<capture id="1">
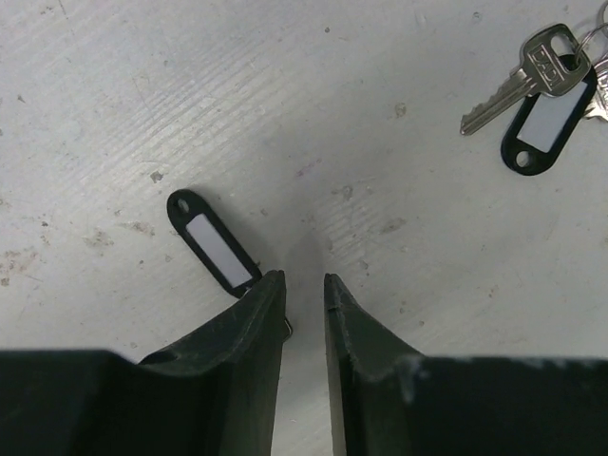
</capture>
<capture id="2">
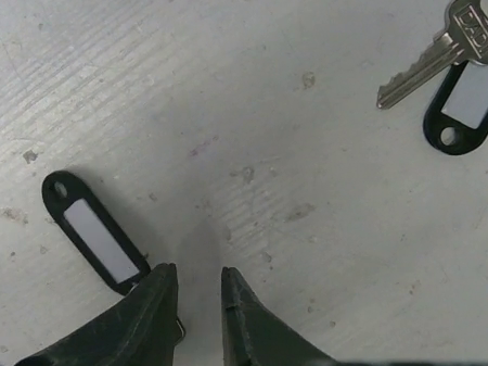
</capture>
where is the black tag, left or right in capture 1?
right
